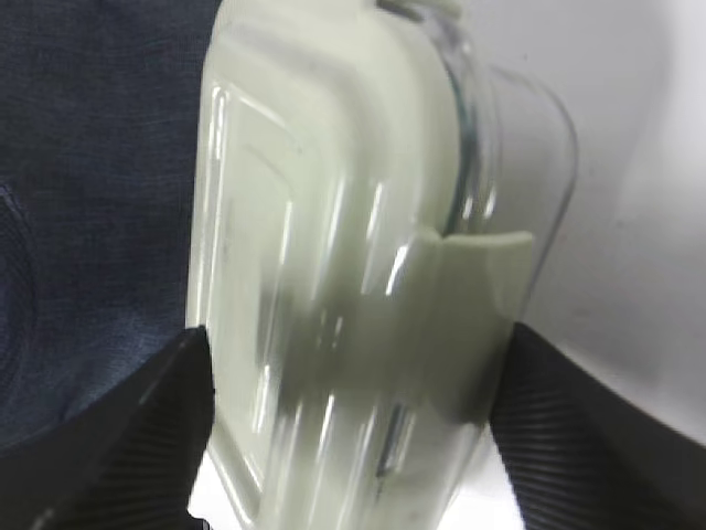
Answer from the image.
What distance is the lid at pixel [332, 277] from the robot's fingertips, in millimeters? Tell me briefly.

The distance separating the lid at pixel [332, 277] from the fingertips is 25 mm.

